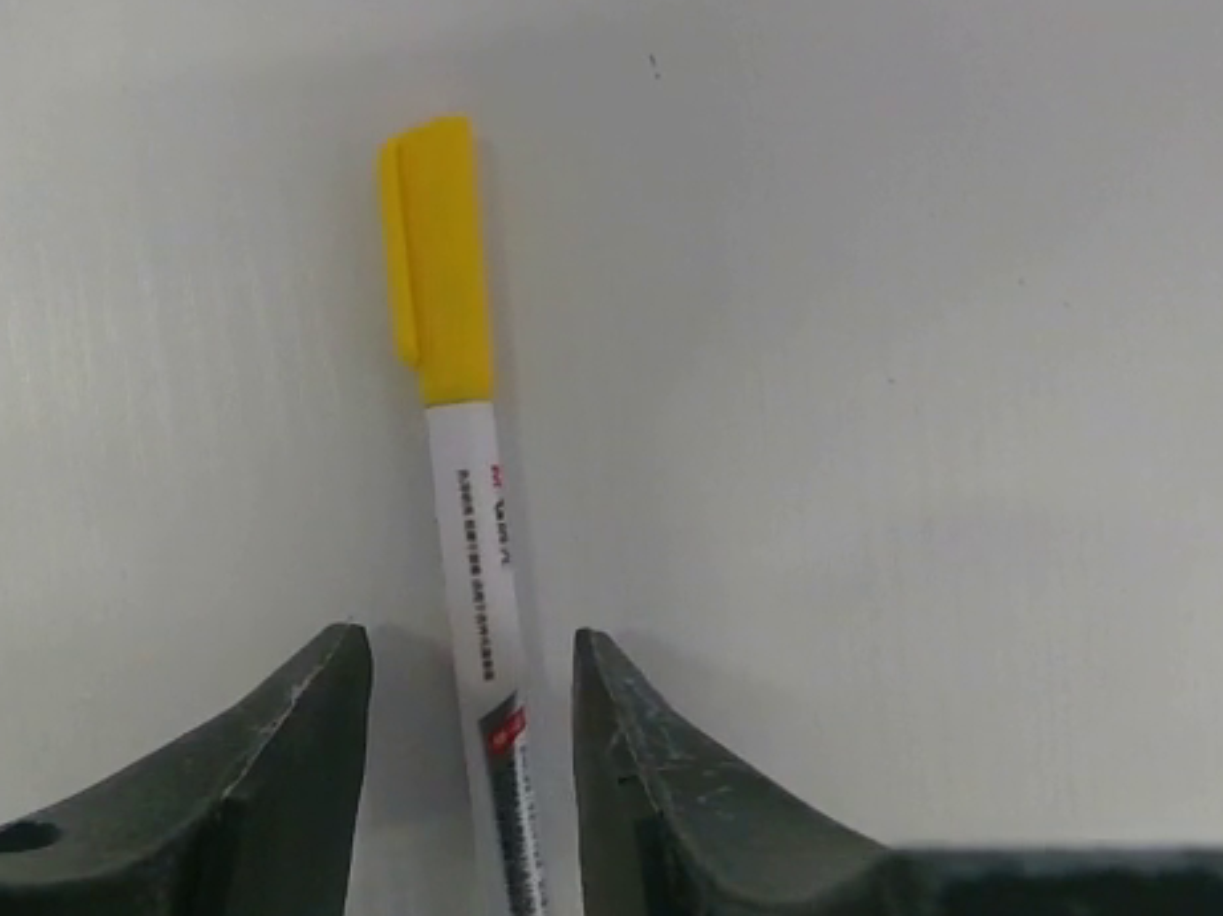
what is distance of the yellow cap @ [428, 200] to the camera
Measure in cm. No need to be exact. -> 15 centimeters
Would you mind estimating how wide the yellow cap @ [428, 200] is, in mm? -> 14 millimeters
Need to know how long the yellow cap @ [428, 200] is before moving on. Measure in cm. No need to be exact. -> 4 centimeters
